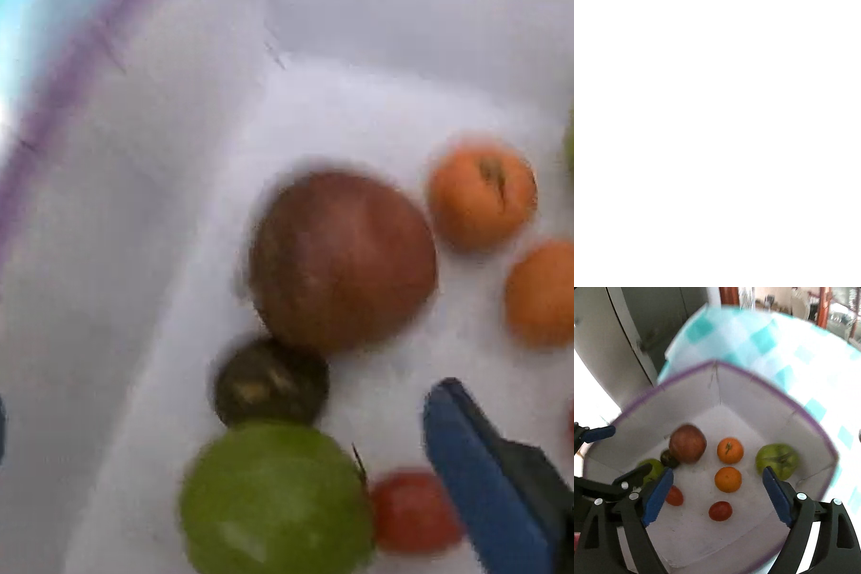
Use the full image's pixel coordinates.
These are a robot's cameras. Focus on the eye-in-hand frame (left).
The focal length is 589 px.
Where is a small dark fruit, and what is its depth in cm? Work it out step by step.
Pixel: (269, 385)
Edge pixels: (214, 383), (329, 379)
Size in the image = sqrt((329 - 214)**2 + (383 - 379)**2) = 115 px
Physical size ~ 4.7 cm
Distance from the camera = focal length * physical size / size in the image = 589 * 4.7 / 115 = 24.1 cm
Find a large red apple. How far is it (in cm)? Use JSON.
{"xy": [341, 261], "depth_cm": 19.6}
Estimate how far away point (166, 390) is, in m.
0.246
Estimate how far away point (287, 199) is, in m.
0.216
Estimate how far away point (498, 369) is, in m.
0.230
